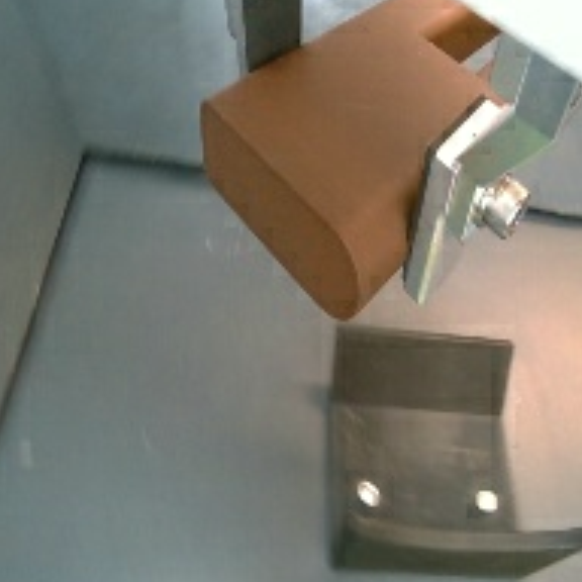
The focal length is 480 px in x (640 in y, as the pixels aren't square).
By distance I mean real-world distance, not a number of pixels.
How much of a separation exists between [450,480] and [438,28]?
0.211m

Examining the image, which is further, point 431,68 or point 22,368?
point 22,368

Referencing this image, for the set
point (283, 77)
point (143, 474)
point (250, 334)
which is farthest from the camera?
point (250, 334)

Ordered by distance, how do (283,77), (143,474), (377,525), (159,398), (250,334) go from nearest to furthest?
(283,77), (377,525), (143,474), (159,398), (250,334)

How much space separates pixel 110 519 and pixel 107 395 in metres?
0.060

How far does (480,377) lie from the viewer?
0.315 m

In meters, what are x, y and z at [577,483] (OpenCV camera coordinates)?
(0.195, 0.098, 0.313)

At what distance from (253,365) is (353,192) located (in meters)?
0.216

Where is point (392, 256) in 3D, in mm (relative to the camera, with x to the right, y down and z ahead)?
(28, -7, 131)

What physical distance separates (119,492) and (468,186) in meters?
0.256

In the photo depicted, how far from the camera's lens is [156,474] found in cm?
29.7

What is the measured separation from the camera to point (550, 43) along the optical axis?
64mm

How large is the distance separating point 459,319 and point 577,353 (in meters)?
0.094

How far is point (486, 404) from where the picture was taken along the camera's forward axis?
1.049ft

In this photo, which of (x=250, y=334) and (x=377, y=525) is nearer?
(x=377, y=525)

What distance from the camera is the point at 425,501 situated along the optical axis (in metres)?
0.295

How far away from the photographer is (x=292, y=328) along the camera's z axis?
1.138ft

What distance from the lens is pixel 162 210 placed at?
382 mm

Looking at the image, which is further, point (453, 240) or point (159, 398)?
point (159, 398)

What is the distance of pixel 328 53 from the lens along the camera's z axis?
16.3cm

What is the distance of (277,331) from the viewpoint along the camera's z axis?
1.131ft

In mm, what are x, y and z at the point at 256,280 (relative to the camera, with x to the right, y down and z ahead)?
(-26, -6, 361)

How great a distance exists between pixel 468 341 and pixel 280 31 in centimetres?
21.4
